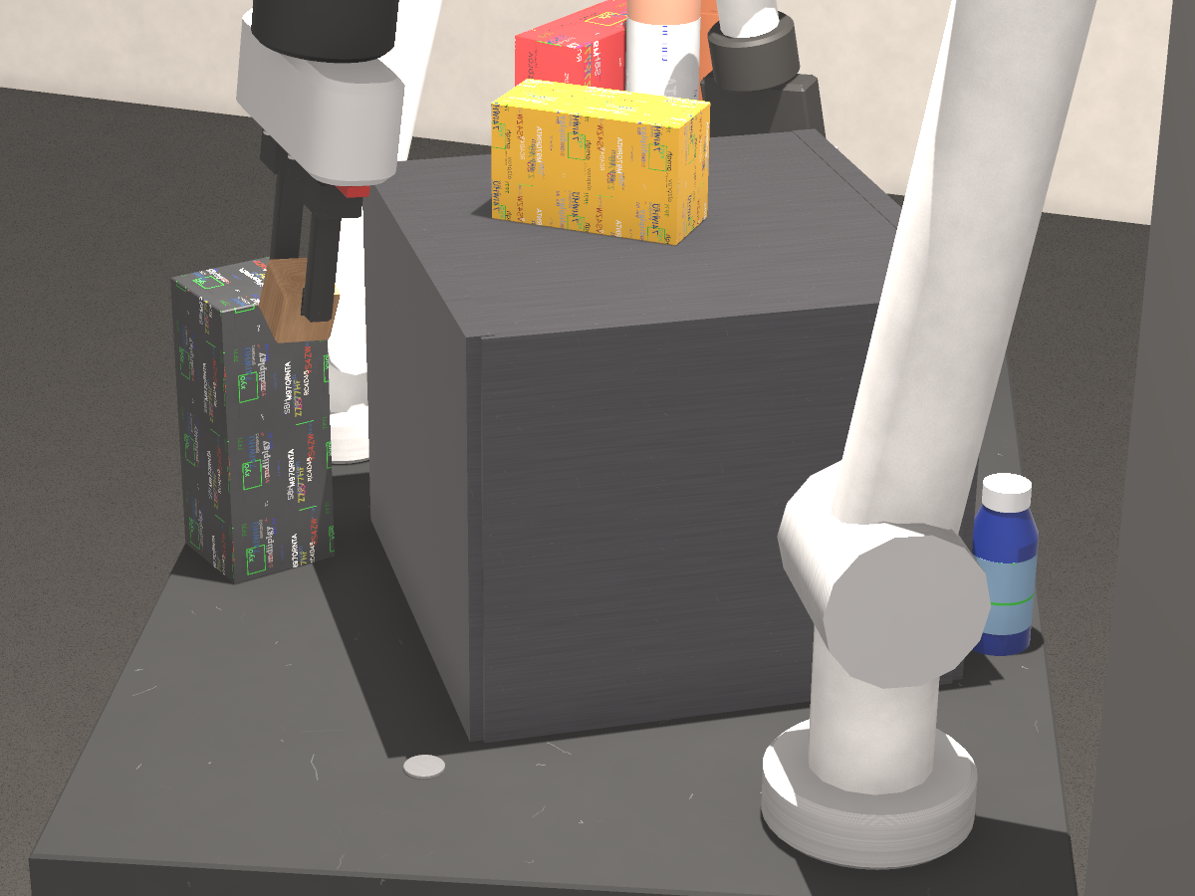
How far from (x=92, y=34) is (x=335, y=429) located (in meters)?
3.903

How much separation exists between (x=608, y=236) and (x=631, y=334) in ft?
0.476

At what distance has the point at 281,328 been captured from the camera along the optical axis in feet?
4.466

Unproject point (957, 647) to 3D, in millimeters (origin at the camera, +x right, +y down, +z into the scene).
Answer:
(192, 106, 1470)

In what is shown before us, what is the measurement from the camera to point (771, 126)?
84.35 inches

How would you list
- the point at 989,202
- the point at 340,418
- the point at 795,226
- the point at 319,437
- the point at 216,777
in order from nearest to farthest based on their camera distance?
the point at 989,202
the point at 216,777
the point at 795,226
the point at 319,437
the point at 340,418

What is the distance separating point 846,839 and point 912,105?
12.424ft

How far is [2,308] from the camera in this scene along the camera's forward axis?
4.667m

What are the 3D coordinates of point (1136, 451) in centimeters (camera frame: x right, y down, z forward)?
(49.3, 0.3, 252.6)

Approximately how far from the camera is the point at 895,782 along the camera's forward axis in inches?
59.72

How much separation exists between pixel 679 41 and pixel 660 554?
726 mm

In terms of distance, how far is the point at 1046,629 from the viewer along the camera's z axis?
3659mm

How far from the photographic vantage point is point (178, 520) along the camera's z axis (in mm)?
3932

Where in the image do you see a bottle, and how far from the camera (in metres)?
[1007, 561], 1.709 metres

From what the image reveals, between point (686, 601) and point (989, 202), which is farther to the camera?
point (686, 601)

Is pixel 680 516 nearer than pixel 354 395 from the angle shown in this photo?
Yes

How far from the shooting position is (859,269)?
64.23 inches

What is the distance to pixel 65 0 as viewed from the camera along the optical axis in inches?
223.51
